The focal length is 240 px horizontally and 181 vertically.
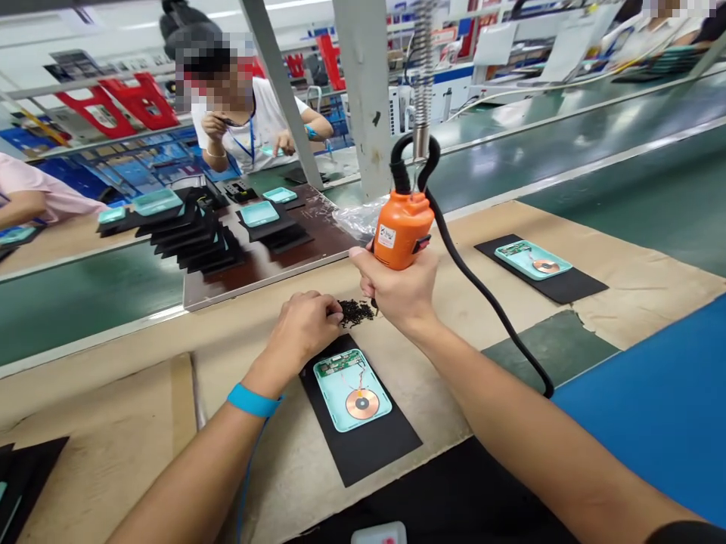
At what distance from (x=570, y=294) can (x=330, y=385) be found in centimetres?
40.8

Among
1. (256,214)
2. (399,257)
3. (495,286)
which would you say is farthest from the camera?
(256,214)

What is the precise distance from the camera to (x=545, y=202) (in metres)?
0.583

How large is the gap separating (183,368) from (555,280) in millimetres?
627

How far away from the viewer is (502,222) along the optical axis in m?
0.537

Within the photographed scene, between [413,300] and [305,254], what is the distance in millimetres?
365

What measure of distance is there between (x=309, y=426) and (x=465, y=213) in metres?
0.620

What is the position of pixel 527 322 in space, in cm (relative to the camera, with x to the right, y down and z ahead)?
(24.4, 10.0, 35.4)

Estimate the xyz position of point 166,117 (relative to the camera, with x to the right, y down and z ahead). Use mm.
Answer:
(-2191, -2295, 2674)

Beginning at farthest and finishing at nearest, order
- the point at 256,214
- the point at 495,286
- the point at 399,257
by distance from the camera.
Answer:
1. the point at 256,214
2. the point at 495,286
3. the point at 399,257

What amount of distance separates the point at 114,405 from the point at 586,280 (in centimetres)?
76.7

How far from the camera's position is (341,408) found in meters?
0.286

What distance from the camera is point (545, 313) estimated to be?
36.2 cm

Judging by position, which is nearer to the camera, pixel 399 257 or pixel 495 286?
pixel 399 257

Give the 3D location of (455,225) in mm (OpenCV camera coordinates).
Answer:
(211, -141, 552)

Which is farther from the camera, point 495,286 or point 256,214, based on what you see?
point 256,214

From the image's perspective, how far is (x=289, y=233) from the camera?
51.4cm

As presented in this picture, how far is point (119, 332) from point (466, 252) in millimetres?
708

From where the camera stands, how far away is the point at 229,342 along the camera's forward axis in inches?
15.43

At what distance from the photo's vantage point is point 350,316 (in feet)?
1.304

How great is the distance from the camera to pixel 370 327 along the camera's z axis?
374 millimetres

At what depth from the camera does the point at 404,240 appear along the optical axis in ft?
0.628
